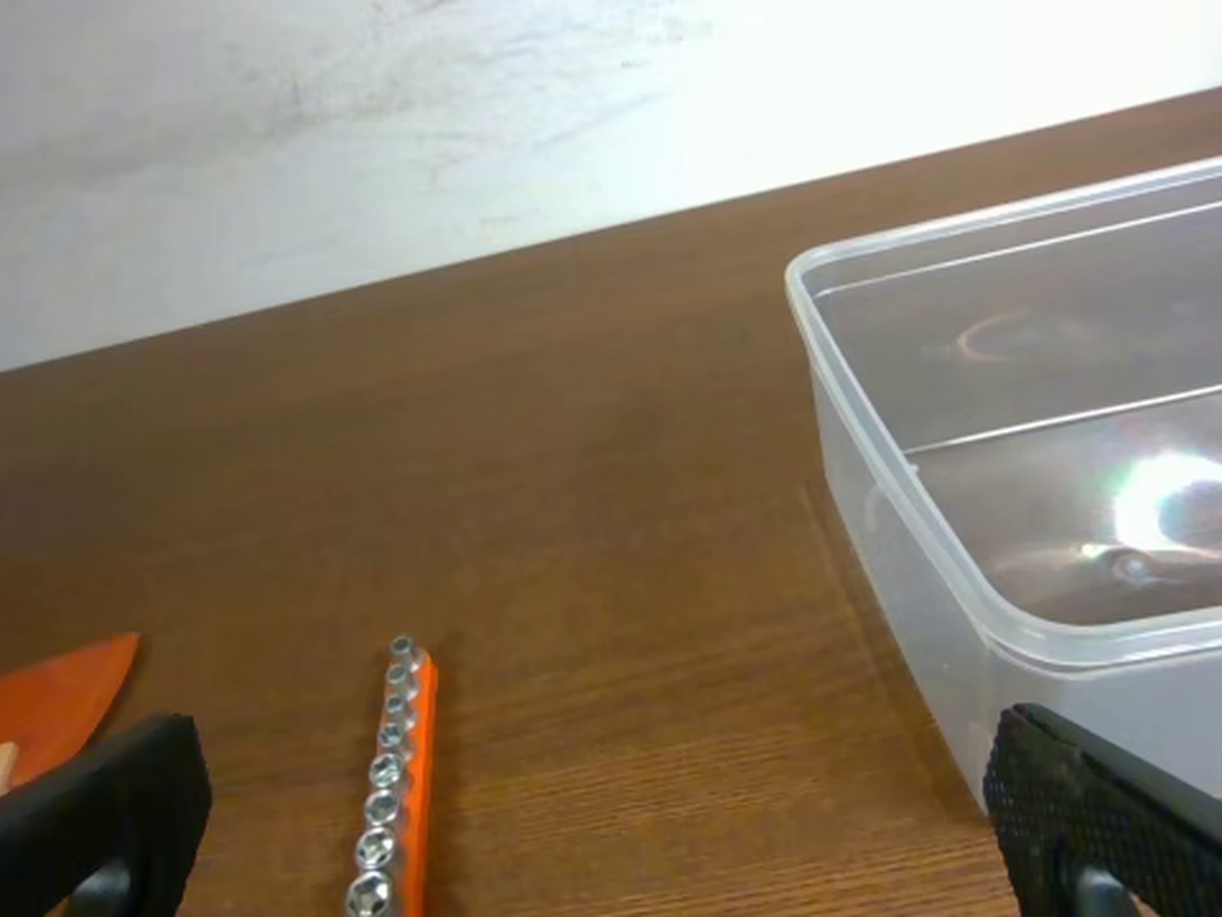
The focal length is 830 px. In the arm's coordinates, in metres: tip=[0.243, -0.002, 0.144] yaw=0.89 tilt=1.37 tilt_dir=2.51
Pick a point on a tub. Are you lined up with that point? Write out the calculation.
Tub: at (1187, 485)
Where the gripper would land, going straight down: below the image
Gap right in the image: about 0.193 m
Gap up in the image: about 0.186 m
Image right, in the arm's axes = (cos(yaw), sin(yaw)) = (cos(0.89), sin(0.89)) = (0.629, 0.777)
Image up, in the arm's axes = (-sin(yaw), cos(yaw)) = (-0.777, 0.629)
Move = gap right * image right + gap up * image up = 0.193 * (0.629, 0.777) + 0.186 * (-0.777, 0.629) = (-0.023, 0.267) m
Goal = tip + move = (0.243, -0.002) + (-0.023, 0.267) = (0.220, 0.265) m
Distance to move = sqrt((-0.023)^2 + 0.267^2) = 0.268 m
Lined up (within 0.02 m)? 0.268 >= 0.02, so no
